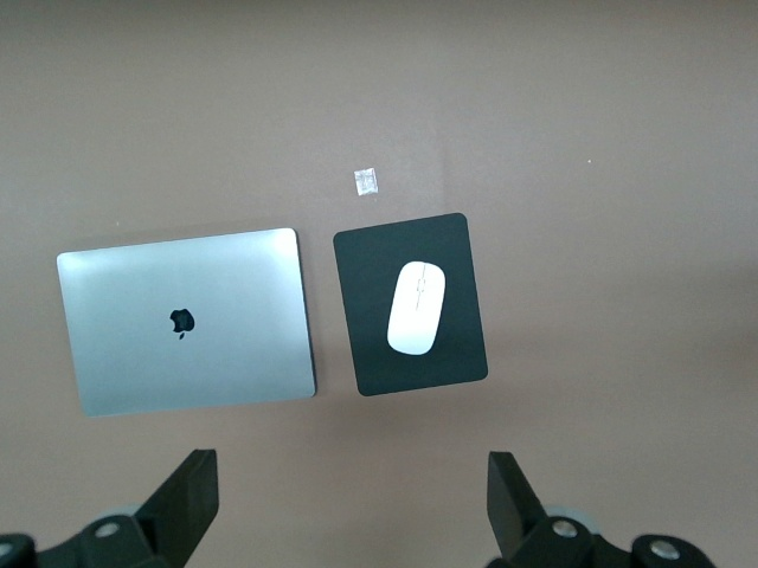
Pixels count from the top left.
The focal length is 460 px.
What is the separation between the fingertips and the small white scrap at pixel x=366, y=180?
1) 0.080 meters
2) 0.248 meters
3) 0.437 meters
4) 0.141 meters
3
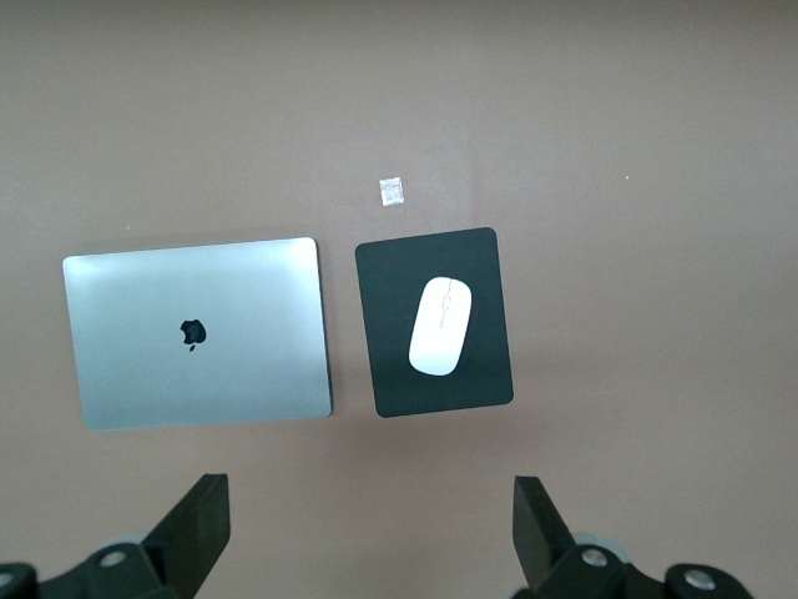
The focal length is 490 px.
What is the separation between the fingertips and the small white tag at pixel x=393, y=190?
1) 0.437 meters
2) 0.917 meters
1
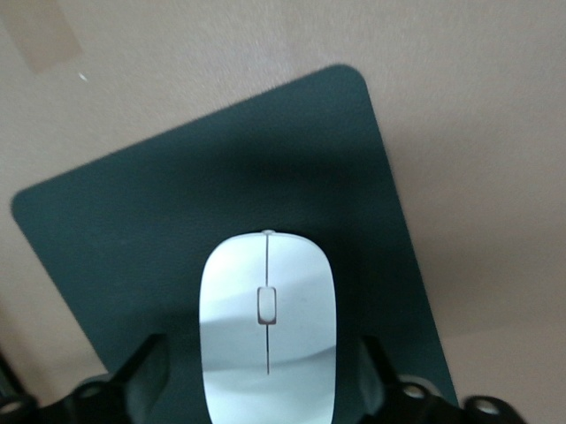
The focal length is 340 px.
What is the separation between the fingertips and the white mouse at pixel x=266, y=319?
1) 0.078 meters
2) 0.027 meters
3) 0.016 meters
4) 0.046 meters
2
